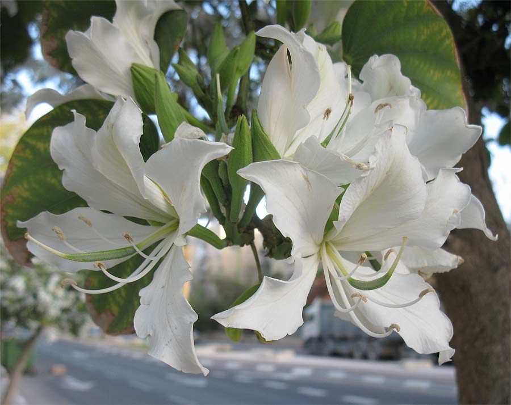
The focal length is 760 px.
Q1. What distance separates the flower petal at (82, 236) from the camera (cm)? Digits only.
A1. 38

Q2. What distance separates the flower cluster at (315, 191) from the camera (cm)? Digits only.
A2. 32

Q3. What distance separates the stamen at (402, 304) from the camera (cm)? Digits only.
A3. 33

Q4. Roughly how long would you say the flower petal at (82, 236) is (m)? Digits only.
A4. 0.07

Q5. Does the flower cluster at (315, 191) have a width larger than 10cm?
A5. Yes.

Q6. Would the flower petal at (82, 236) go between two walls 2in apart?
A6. Yes.

